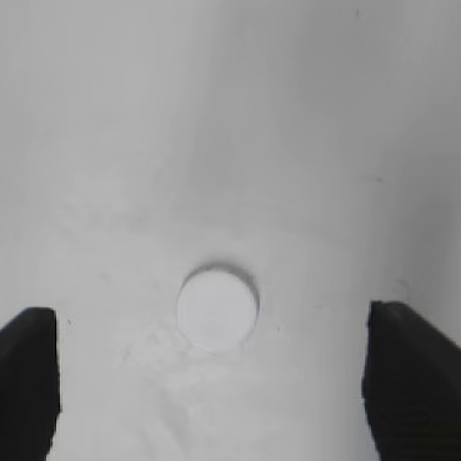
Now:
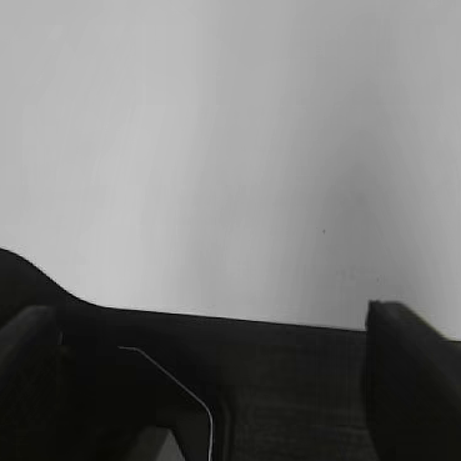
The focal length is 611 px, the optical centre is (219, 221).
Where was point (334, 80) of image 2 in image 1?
out of view
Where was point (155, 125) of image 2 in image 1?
out of view
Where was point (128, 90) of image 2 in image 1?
out of view
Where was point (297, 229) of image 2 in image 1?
out of view
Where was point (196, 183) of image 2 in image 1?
out of view
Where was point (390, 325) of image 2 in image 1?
on the gripper
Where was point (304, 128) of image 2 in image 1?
out of view
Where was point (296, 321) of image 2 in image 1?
out of view
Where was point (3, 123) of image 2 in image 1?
out of view
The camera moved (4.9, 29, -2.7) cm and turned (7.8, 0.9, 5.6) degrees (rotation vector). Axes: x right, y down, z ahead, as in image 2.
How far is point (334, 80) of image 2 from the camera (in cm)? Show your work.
Same point in image 1: out of view, so can't triangulate
Depth: about 29.8 cm
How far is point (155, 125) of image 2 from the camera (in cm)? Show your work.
Same point in image 1: out of view, so can't triangulate
Depth: about 30.1 cm
